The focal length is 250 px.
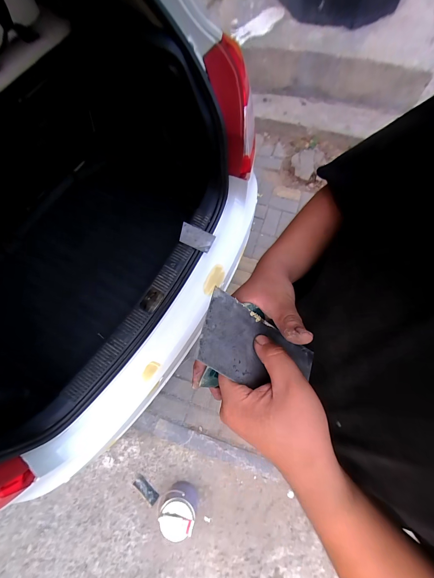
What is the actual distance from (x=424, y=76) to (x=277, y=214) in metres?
1.224

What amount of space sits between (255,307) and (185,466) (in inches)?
51.68

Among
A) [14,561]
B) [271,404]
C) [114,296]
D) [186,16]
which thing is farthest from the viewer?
[14,561]

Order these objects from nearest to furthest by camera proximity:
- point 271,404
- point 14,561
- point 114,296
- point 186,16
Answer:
point 271,404 < point 186,16 < point 114,296 < point 14,561

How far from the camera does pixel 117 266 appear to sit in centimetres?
104.7

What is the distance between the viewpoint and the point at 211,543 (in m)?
1.159

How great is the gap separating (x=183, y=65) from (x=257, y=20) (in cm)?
148.8

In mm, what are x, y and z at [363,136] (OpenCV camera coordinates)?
(1057, -1099, 1808)

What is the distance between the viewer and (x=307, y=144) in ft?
5.835

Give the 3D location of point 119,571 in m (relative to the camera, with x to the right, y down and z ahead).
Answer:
(-0.443, 1.289, 1.143)

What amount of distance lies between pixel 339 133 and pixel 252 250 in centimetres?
105.3

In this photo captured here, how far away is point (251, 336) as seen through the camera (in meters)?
0.261

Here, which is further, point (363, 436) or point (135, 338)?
point (135, 338)

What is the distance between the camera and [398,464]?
195 mm

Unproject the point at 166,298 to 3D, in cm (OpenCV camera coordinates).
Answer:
(-17.5, 3.3, 86.2)

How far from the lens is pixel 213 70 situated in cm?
75.4

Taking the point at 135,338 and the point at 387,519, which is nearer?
the point at 387,519

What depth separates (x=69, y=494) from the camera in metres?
1.237

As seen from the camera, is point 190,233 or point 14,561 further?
point 14,561

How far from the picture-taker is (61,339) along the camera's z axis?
97.6 centimetres

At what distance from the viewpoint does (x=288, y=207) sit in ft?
5.500

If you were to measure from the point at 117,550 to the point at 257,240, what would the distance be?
1770 mm

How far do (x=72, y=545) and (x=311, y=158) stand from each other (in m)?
2.524
